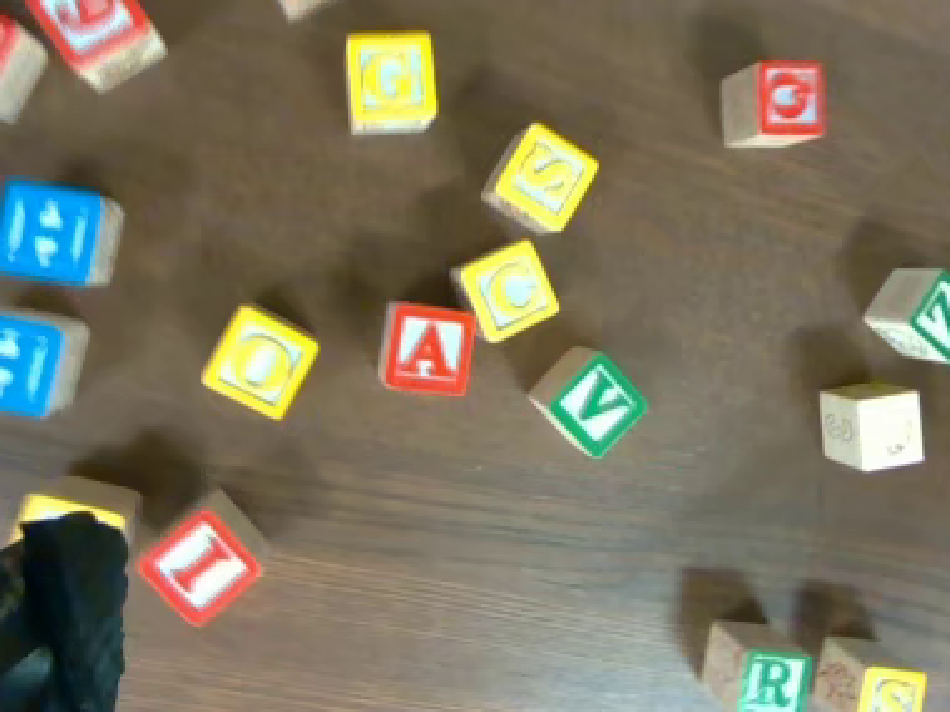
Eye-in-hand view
The distance from the fingertips to the yellow corner block at (261, 357) is 0.210m.
Ignoring sideways offset, the cube at (23, 349) is ahead of the fingertips along the gripper's pointing direction by 0.157m.
To bring the tool in line with the cube at (23, 349), nudge it left.
